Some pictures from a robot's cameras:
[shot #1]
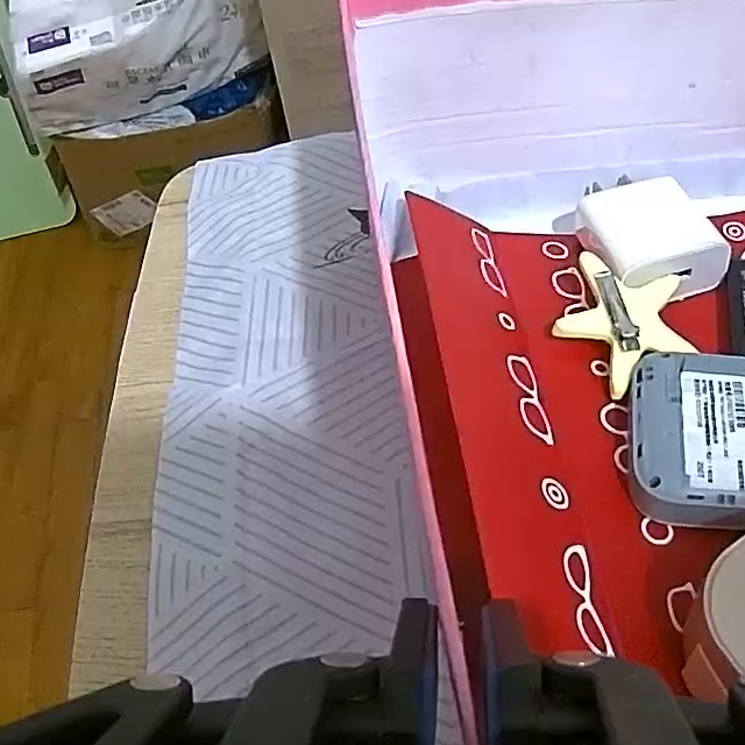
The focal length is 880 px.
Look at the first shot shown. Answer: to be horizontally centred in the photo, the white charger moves left.
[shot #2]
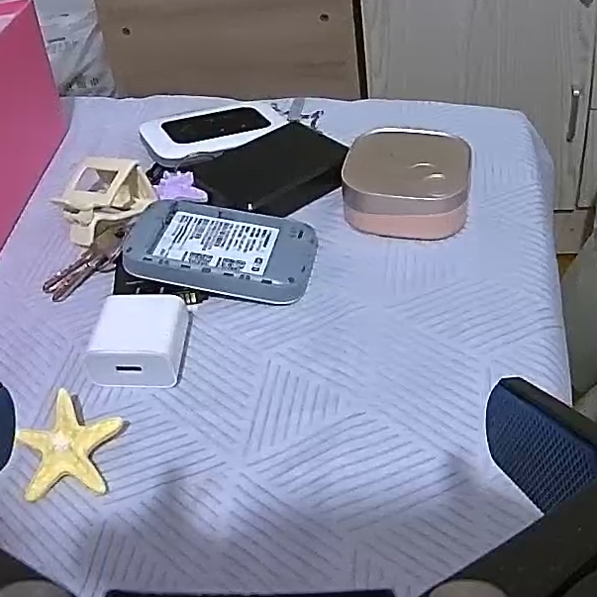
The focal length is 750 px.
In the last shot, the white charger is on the left.
